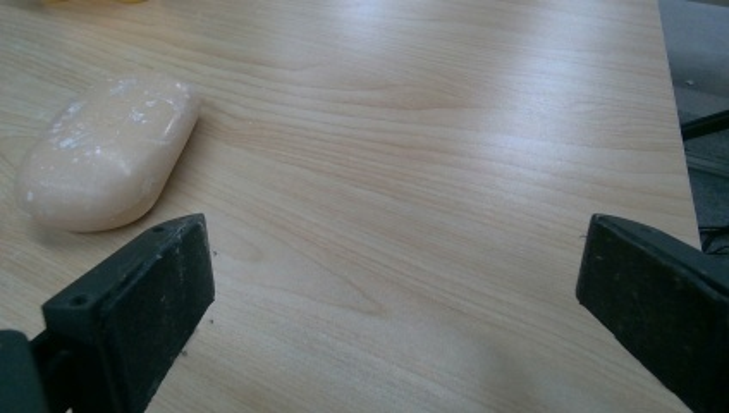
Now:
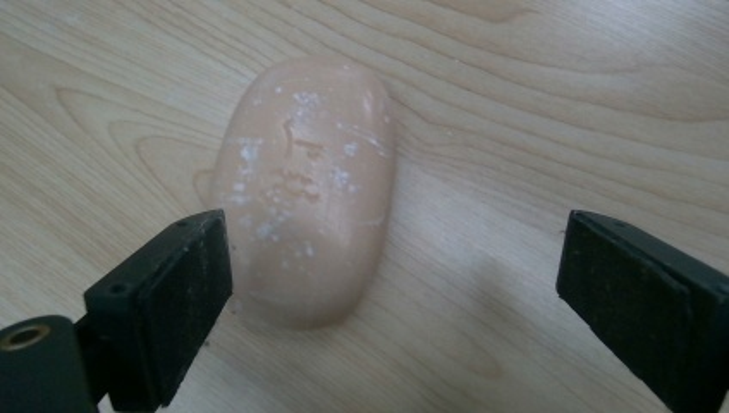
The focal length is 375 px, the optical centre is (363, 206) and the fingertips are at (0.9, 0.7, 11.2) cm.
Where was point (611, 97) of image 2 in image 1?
[367, 101]
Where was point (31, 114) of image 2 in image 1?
out of view
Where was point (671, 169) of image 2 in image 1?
[404, 132]
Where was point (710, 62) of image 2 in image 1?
[429, 83]
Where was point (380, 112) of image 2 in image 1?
[183, 91]
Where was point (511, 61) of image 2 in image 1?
[302, 87]
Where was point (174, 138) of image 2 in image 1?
[32, 137]
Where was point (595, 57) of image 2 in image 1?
[358, 83]
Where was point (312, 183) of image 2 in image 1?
[112, 118]
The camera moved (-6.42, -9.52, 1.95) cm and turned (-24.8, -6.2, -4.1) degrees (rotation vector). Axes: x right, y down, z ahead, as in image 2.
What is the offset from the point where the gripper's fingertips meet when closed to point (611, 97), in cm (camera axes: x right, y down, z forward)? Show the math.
Same point in image 1: (367, 101)
Lens distortion: small
Without the rotation = (367, 101) rotated by (24.8, 6.2, 4.1) degrees = (432, -113)
Shift in y = -113 − 97 = -210 px
Pixels from centre = -113 − 206 = -319 px
Depth = (focal length × move down − pixels from centre × move ahead) ÷ shift = (375 × (-9.52) − (-319) × 1.95) ÷ (-210) = (-3570 − (-622.05)) ÷ (-210) = -2947.95 ÷ (-210) = 14.0 cm
Right of the camera = (x − centre x) × depth ÷ focal length = (611 − 363) × 14.0 ÷ 375 = 9.3 cm
Down from the camera = (y − centre y) × depth ÷ focal length = (97 − 206) × 14.0 ÷ 375 = -4.1 cm
Offset = (right, down, depth) − fingertips = (9.3, -4.1, 14.0) − (0.9, 0.7, 11.2) = (8.4, -4.8, 2.8) cm
Would closing now pinch that exact spot? no
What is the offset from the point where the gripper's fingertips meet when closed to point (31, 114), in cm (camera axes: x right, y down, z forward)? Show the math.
Same point in image 1: out of view, so can't triangulate
Depth ≈ 15.3 cm
Right of the camera ≈ -13.7 cm
Down from the camera ≈ -3.8 cm
Offset = (right, down, depth) − fingertips = (-13.7, -3.8, 15.3) − (0.9, 0.7, 11.2) = (-14.6, -4.5, 4.1) cm
Would closing now pinch that exact spot? no
